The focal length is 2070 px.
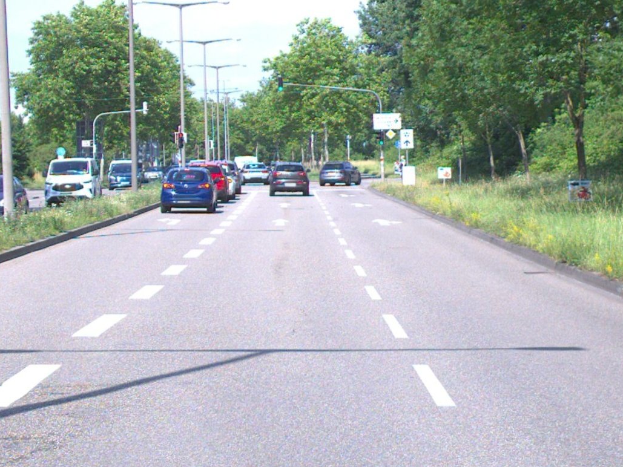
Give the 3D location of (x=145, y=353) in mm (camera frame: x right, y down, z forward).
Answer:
(-1393, 1005, 17449)

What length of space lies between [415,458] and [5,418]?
308cm

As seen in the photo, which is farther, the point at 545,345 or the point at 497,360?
the point at 545,345

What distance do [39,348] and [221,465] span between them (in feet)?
24.2

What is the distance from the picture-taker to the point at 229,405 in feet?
44.4

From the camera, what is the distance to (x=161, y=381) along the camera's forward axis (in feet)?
49.7

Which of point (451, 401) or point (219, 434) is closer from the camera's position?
point (219, 434)

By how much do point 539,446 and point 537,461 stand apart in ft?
1.99

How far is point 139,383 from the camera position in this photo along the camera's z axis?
1499 cm

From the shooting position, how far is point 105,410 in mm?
13224

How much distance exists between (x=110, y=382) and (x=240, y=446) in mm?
3617

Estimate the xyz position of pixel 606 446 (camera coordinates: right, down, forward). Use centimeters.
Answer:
(165, 118, 1158)

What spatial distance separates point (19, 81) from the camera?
42.8m

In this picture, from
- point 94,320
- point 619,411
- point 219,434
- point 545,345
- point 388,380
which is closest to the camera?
point 219,434

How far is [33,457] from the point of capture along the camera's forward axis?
11104mm

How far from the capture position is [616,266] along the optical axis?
29184 mm

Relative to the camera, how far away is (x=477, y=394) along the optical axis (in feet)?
47.0

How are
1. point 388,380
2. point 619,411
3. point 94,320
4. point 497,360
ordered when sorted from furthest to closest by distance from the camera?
point 94,320 → point 497,360 → point 388,380 → point 619,411

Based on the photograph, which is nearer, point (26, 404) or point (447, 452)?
point (447, 452)

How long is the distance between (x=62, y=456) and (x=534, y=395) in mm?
4251

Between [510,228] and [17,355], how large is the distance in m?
29.1

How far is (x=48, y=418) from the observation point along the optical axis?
42.2ft

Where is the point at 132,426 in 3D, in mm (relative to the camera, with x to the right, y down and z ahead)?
(-1067, 1147, 12431)
